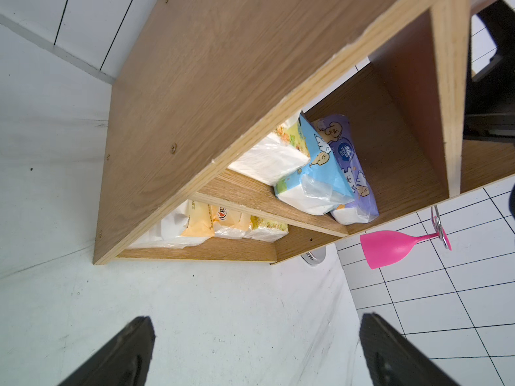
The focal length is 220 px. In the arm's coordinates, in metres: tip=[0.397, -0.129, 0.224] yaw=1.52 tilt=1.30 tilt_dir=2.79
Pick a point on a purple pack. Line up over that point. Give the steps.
Purple pack: pixel (359, 211)
Going straight down, the gripper lands at: (85, 363)
Error right in the image: about 0.191 m
Error up in the image: about 0.153 m
Image right, in the arm's axes = (cos(yaw), sin(yaw)) = (cos(1.52), sin(1.52)) = (0.051, 0.999)
Image up, in the arm's axes = (-sin(yaw), cos(yaw)) = (-0.999, 0.051)
Move = error right * image right + error up * image up = 0.191 * (0.051, 0.999) + 0.153 * (-0.999, 0.051) = (-0.143, 0.199) m
New position = tip + move = (0.397, -0.129) + (-0.143, 0.199) = (0.254, 0.070) m
Length of the move = sqrt((-0.143)^2 + 0.199^2) = 0.245 m
Lined up before the move (within 0.02 m)? 0.245 >= 0.02, so no
